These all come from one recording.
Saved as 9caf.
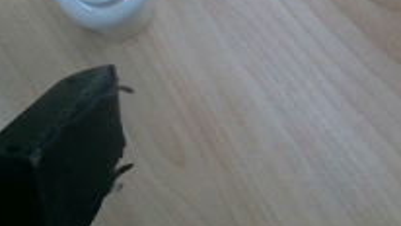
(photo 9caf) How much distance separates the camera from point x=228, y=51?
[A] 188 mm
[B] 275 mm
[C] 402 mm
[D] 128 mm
[A]
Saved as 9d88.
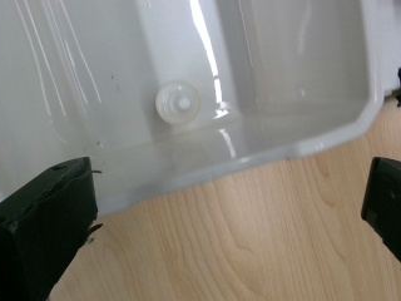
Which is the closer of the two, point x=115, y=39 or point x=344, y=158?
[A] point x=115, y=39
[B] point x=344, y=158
[A]
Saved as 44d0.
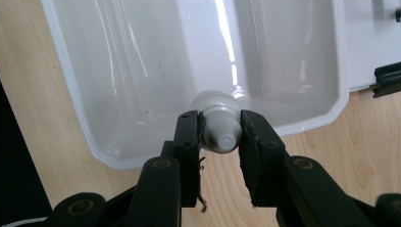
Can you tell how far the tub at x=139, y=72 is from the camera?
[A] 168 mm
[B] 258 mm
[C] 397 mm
[B]
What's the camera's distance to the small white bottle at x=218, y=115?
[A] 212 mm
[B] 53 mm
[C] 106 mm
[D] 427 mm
[C]
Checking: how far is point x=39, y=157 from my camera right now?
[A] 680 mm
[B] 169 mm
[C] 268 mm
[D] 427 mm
[C]
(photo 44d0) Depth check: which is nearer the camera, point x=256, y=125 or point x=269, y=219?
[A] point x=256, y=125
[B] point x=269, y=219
[A]
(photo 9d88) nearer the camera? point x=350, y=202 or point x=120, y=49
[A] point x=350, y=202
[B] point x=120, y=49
[B]
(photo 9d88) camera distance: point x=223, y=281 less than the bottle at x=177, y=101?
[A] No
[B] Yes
[A]
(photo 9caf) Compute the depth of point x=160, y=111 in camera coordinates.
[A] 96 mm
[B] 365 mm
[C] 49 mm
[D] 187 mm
[D]
